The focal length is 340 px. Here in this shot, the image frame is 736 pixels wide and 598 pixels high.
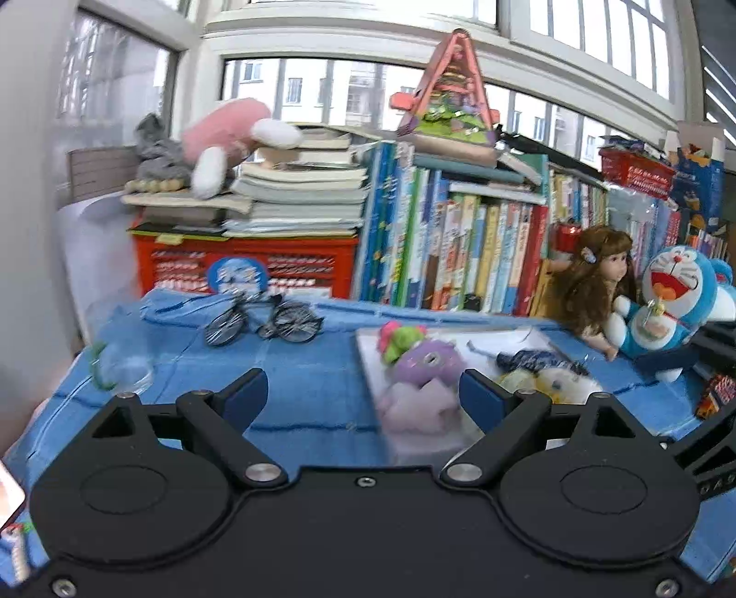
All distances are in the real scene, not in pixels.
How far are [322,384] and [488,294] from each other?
1.384ft

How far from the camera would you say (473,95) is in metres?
0.580

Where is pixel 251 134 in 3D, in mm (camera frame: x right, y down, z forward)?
(-176, -241, 471)

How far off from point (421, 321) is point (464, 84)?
47.2cm

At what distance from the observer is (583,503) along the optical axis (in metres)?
0.043

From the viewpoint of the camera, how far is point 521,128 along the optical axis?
795mm

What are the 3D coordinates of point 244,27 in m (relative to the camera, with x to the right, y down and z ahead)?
(-0.274, -0.593, 0.571)

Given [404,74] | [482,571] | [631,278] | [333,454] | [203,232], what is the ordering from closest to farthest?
[482,571]
[333,454]
[203,232]
[631,278]
[404,74]

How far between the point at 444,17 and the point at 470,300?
25.55 inches

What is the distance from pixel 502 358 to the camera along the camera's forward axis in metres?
0.445

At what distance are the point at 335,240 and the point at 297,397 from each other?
0.818 ft

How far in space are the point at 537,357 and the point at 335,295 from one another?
1.080 ft

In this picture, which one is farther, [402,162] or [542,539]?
[402,162]

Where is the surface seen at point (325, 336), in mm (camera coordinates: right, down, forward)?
(-59, 68, 504)

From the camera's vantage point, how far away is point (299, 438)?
309mm

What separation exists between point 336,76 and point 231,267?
552 mm

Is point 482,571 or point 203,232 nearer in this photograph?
point 482,571

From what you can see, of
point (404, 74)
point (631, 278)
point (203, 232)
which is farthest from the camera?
point (404, 74)

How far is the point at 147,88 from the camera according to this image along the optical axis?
471 millimetres

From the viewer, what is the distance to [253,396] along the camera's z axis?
0.384 ft

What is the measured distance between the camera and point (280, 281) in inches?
21.57

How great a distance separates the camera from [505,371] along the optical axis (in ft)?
1.434

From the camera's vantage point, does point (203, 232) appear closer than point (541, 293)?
Yes
